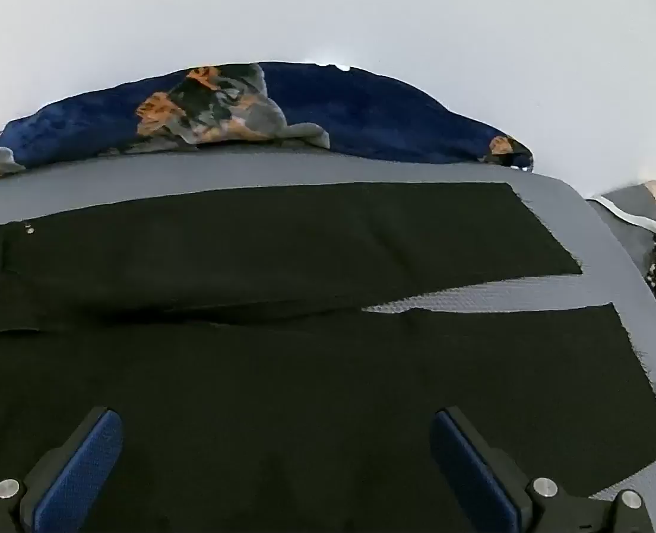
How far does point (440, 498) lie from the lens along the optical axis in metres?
0.197

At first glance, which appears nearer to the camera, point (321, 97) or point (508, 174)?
point (321, 97)

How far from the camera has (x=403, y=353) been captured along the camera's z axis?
0.922 feet

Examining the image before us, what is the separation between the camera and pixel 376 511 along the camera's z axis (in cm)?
19.0

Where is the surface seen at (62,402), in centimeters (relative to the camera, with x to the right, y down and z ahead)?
(-19.9, 10.0, 20.9)

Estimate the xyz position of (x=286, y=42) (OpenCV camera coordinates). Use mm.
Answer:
(-52, -353, 495)

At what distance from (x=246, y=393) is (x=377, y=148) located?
0.401 meters

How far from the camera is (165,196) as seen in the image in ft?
1.360

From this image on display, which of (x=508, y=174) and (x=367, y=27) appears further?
(x=508, y=174)

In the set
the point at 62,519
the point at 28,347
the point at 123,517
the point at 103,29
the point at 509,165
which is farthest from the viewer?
the point at 509,165

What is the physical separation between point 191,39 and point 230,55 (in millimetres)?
69

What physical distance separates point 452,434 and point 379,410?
161 millimetres

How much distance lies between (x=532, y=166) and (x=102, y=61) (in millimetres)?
783

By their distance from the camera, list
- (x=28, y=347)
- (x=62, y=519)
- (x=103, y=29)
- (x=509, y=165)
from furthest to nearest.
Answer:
(x=509, y=165)
(x=103, y=29)
(x=28, y=347)
(x=62, y=519)

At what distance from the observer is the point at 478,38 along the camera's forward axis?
0.493 meters

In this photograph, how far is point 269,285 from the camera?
1.029 feet

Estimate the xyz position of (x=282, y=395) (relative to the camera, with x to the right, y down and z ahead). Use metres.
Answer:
(-0.031, 0.090, 0.245)

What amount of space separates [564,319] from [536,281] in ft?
0.198

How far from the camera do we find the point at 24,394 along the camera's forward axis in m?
0.203

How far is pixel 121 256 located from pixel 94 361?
0.120 metres

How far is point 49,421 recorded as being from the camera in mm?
194

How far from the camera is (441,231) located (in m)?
0.406
